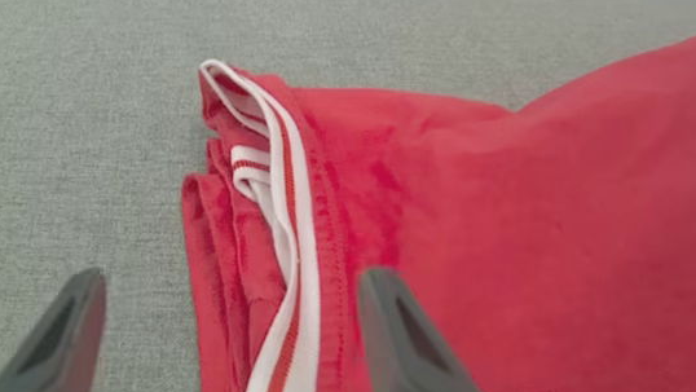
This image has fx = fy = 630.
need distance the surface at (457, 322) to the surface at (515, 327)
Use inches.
approx. 0.6 in
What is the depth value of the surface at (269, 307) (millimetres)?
approx. 162 mm
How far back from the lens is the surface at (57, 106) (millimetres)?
approx. 230 mm
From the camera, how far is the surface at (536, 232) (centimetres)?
approx. 18.8 cm
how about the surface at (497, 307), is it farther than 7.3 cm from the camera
yes
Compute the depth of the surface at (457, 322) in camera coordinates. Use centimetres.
approx. 16.6 cm
